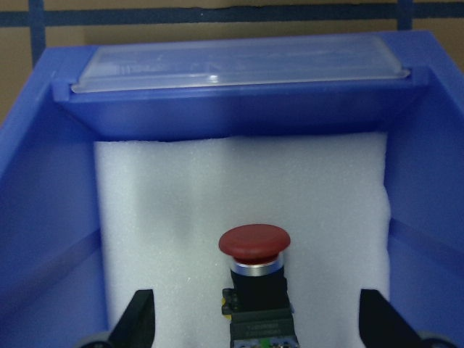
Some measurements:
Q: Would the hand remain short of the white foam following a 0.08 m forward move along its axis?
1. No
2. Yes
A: 1
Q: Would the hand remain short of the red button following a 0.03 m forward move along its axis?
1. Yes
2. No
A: 2
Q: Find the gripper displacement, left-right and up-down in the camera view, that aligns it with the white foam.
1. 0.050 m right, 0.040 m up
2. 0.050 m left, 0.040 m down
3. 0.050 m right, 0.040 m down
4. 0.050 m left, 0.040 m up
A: 4
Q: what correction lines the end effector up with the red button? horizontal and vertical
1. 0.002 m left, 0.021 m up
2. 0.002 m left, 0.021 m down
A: 1
